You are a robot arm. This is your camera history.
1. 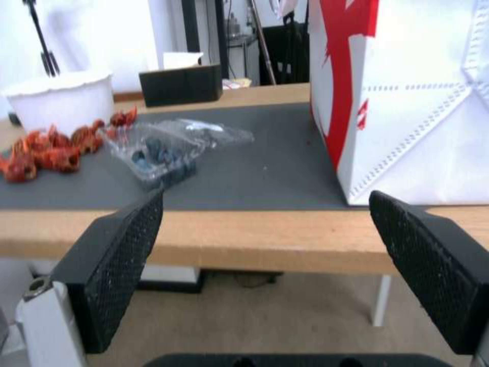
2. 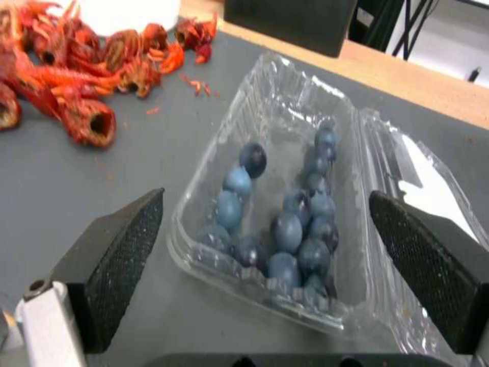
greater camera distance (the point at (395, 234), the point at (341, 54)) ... point at (341, 54)
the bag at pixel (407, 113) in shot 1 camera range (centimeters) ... 22.0
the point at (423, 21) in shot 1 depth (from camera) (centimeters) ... 19.6
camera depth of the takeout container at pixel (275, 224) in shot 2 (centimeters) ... 14.2
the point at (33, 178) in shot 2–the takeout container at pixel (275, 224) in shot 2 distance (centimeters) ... 15.6
